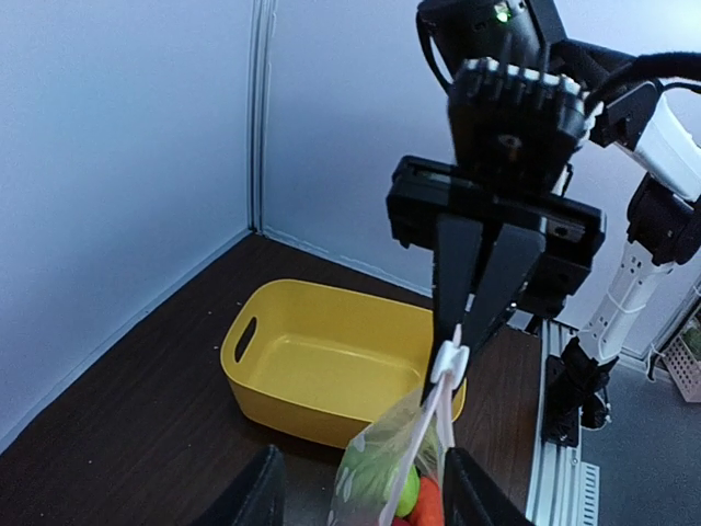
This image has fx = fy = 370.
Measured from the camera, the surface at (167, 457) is 40.9 cm away.
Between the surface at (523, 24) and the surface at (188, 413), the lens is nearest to the surface at (523, 24).
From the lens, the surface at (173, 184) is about 60.3 cm away.
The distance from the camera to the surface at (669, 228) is 31.9 cm.
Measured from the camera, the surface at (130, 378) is 49.2 cm away.
